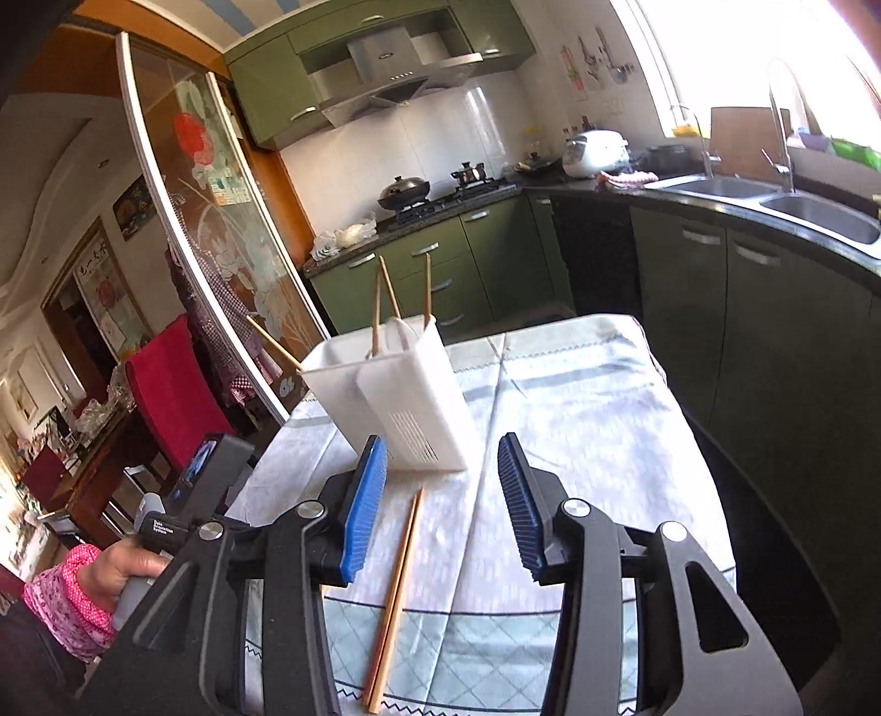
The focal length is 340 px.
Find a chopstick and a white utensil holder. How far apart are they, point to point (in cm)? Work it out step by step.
Chopstick: pixel (399, 585), depth ≈ 25.4 cm
White utensil holder: pixel (402, 394), depth ≈ 29.7 cm
Offset across the image ≈ 17.1 cm
Depth offset = 29.7 - 25.4 = 4.3 cm
Straight-line distance = √(offset across the image² + depth offset²) = √(17.1² + 4.3²) = 17.6 cm
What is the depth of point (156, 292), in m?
2.067
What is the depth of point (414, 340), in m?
0.320
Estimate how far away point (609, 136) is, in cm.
113.8
